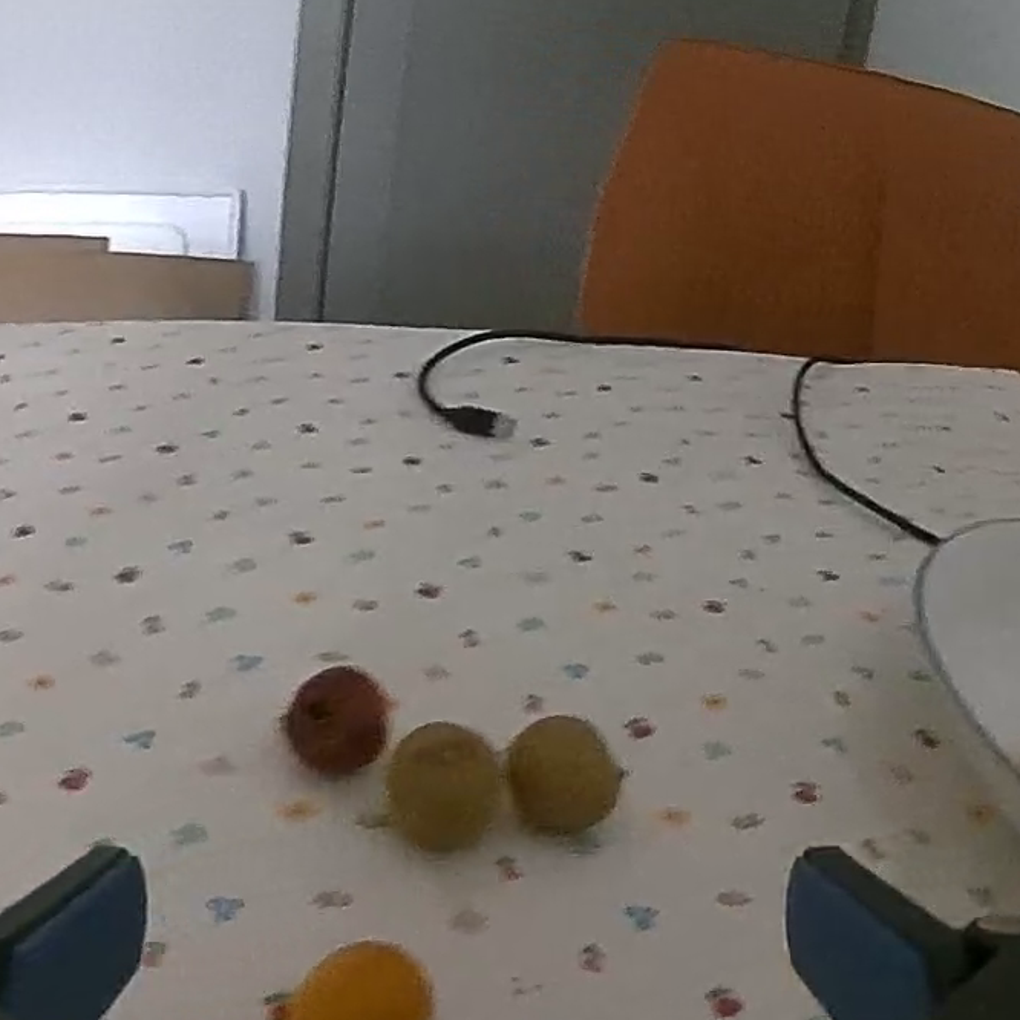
**Taking image rows numbered from the top, is the row of the olive-brown fruit @ (446,775) minus the row of the orange fruit @ (360,1011) negative or positive?**
Negative

**If tape were laid horizontally from the left edge of the picture, which would it reach using less tape, the orange fruit @ (360,1011) or the brownish fruit @ (564,775)?**
The orange fruit

**In pixel coordinates where y counts downward from the top row, which of the orange fruit @ (360,1011) or the brownish fruit @ (564,775) has the smaller y value?**
The brownish fruit

**In the camera image, which one lacks the other on its left side: the orange fruit @ (360,1011) or the brownish fruit @ (564,775)?**
The orange fruit

